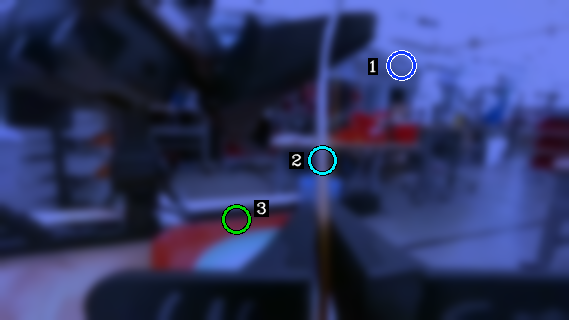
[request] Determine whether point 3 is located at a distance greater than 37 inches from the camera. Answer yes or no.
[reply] No
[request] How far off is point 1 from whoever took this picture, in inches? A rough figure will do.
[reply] Somewhere near 209 inches.
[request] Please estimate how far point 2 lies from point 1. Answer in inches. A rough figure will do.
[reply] Roughly 233 inches in a straight line.
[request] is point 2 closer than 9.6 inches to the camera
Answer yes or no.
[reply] Yes
